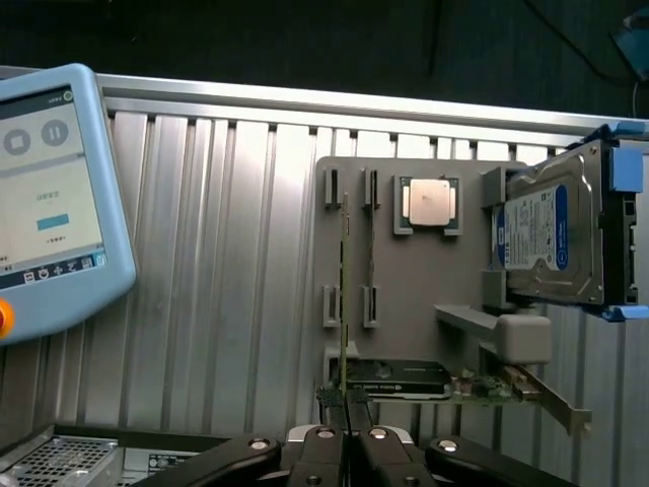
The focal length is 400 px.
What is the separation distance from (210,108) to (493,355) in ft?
1.156

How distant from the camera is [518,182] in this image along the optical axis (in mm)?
329

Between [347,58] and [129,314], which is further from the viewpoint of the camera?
[347,58]

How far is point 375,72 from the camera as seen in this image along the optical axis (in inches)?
49.29

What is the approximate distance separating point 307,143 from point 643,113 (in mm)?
1430

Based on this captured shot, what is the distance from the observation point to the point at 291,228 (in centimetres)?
38.5

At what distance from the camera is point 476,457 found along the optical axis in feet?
0.311

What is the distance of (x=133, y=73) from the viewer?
4.030 feet

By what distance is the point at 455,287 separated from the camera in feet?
1.249

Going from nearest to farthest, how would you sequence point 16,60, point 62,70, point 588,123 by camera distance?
point 62,70
point 588,123
point 16,60

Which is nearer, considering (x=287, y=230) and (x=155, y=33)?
(x=287, y=230)

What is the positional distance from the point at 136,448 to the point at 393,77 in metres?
1.213

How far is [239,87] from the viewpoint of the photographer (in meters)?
0.391

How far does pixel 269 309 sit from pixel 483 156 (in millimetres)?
258

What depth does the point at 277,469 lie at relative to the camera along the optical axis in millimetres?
98

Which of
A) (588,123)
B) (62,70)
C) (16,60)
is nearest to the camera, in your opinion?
(62,70)

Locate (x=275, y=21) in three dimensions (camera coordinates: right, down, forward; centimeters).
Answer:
(-15.3, -71.7, 125.5)

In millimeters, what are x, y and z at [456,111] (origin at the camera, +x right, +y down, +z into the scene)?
(133, -137, 396)

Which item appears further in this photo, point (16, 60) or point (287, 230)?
point (16, 60)

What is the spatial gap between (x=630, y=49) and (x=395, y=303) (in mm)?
1503

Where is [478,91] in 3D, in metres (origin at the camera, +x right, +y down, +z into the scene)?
(0.492, -0.498, 1.262)

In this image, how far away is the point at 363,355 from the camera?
1.227 ft

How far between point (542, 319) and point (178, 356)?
1.006 feet
